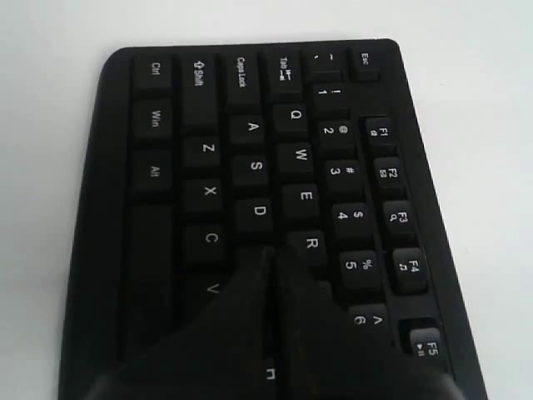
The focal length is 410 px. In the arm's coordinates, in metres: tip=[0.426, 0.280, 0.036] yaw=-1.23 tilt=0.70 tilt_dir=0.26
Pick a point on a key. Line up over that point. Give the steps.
Key: at (198, 75)
Spot straight below the gripper: (263, 304)
Offset right in the image: about -0.030 m
Offset up in the image: about 0.095 m
Image right, in the arm's axes = (cos(yaw), sin(yaw)) = (cos(-1.23), sin(-1.23)) = (0.334, -0.942)
Image up, in the arm's axes = (-sin(yaw), cos(yaw)) = (0.942, 0.334)
Move = offset right * image right + offset up * image up = -0.030 * (0.334, -0.942) + 0.095 * (0.942, 0.334) = (0.079, 0.060) m
Target = tip + move = (0.426, 0.280) + (0.079, 0.060) = (0.505, 0.340) m
Distance to move = sqrt(0.079^2 + 0.060^2) = 0.099 m
Already lined up (within 0.02 m)? 0.099 >= 0.02, so no
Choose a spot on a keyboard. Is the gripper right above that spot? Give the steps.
Keyboard: at (226, 149)
Spot straight below the gripper: (263, 304)
Offset right in the image: about -0.017 m
Offset up in the image: about 0.061 m
Image right, in the arm's axes = (cos(yaw), sin(yaw)) = (cos(-1.23), sin(-1.23)) = (0.334, -0.942)
Image up, in the arm's axes = (-sin(yaw), cos(yaw)) = (0.942, 0.334)
Move = offset right * image right + offset up * image up = -0.017 * (0.334, -0.942) + 0.061 * (0.942, 0.334) = (0.052, 0.036) m
Target = tip + move = (0.426, 0.280) + (0.052, 0.036) = (0.478, 0.316) m
Distance to move = sqrt(0.052^2 + 0.036^2) = 0.063 m
Lined up (within 0.02 m)? 0.063 >= 0.02, so no
